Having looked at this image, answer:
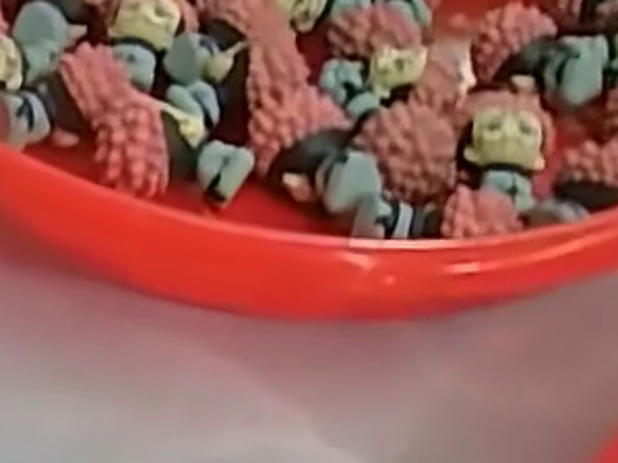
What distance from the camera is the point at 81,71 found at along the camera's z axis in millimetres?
240

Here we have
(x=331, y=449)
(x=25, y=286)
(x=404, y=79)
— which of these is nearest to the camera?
(x=331, y=449)

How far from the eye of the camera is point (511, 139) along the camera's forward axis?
9.34 inches

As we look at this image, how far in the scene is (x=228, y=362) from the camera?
213 millimetres

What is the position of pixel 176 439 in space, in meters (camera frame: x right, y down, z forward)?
(-0.022, 0.034, 0.198)

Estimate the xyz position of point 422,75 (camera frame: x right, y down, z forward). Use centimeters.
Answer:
(2.3, -3.2, 25.2)

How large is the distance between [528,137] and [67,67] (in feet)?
0.303

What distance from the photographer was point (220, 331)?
218mm

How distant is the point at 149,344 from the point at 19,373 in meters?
0.023

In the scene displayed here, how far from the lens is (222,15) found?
0.269 meters

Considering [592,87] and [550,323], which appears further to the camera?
[592,87]

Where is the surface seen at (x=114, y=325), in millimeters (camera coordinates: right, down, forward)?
(-35, 17, 217)

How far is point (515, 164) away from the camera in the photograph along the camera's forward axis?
0.238 metres

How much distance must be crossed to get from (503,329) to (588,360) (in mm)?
16

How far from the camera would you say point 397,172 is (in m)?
0.235

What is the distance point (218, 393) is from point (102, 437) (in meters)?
0.021

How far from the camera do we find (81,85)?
0.783 feet

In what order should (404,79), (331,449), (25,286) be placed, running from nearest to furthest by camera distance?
(331,449)
(25,286)
(404,79)

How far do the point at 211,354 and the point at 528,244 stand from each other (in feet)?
0.190

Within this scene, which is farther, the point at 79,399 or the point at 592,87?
the point at 592,87

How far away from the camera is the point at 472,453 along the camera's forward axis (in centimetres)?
20.0

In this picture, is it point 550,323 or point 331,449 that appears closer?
point 331,449

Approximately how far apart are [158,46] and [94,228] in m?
0.072
